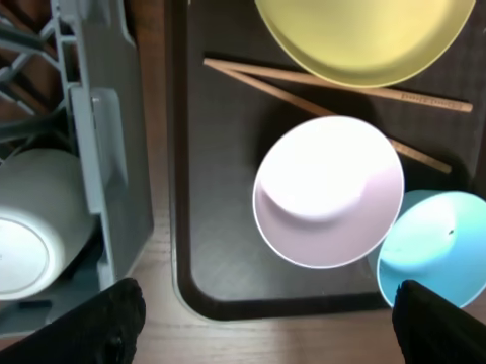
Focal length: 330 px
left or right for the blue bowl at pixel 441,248 right
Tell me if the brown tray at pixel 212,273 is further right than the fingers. no
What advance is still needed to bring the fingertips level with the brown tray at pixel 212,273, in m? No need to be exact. 0.16 m
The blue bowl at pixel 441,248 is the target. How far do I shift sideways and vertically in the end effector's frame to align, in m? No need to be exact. right: 0.18 m and down: 0.13 m
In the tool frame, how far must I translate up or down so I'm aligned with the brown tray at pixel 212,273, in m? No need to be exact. down: 0.13 m
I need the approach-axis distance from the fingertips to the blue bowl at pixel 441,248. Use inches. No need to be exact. 8 in
